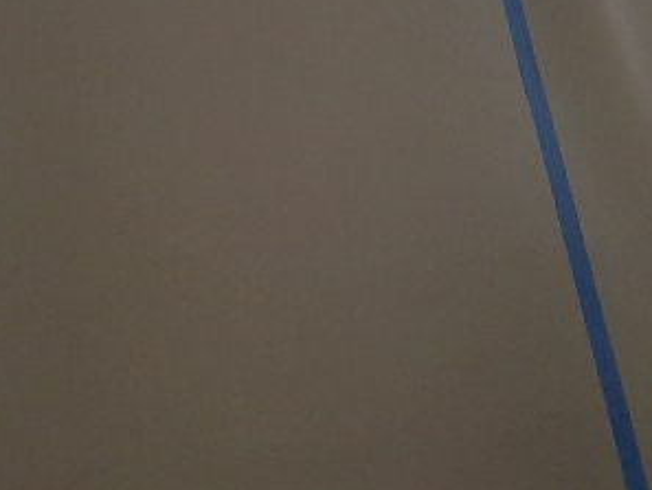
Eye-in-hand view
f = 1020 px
(1) From this vantage point, how far off is point (214, 374) (centimetres)? Round it.
Solution: 48
(2) closer to camera: point (51, 414) or point (442, 64)?
Solution: point (51, 414)
(3) Estimate the distance between the camera and point (288, 95). (Unit: centimetres) Round it.
Solution: 53
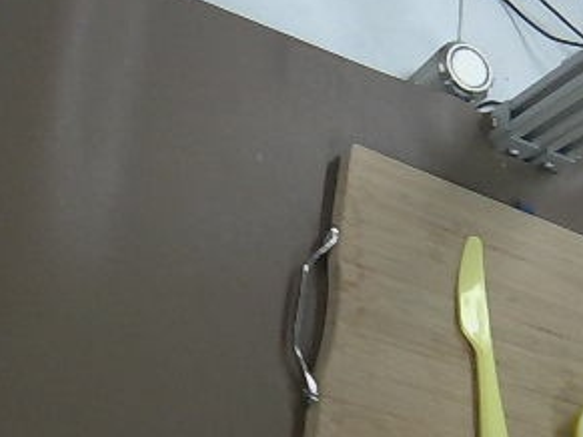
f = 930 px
(4) From this vantage point, how far off is point (277, 247) (centimetres)? Round it.
Solution: 59
(5) closer to camera: point (525, 293) or point (115, 173)?
Solution: point (115, 173)
(6) Estimate the distance between the camera and point (229, 67). (Unit: centimetres) Round it.
Solution: 62
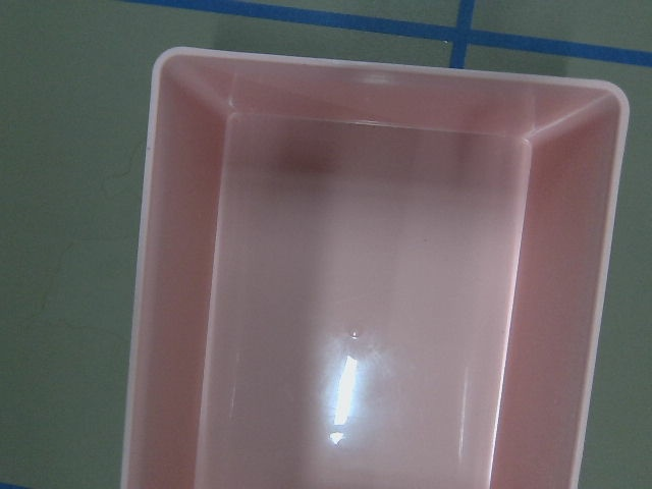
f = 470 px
(7) From this vantage point, how far off is point (602, 67) (centimetres)? Round it.
Solution: 33
(8) closer to camera: point (411, 352) or point (421, 84)?
Solution: point (421, 84)
(9) Estimate the distance between the camera and point (334, 255). (Unit: centimetres) Round it.
Solution: 35
